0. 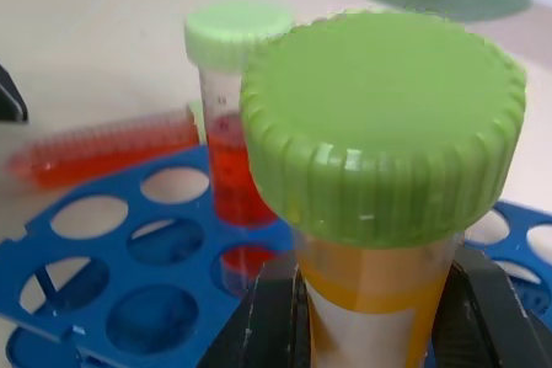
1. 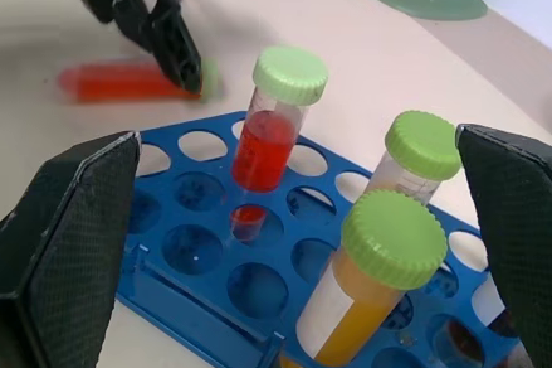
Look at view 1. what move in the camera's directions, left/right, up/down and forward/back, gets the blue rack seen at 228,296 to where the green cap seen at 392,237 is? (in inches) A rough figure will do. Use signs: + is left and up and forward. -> -2, 1, -2
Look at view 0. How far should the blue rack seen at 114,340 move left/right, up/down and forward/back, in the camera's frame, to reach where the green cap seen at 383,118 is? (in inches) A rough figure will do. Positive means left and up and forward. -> -3, 2, -4
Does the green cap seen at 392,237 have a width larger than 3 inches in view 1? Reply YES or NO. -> NO
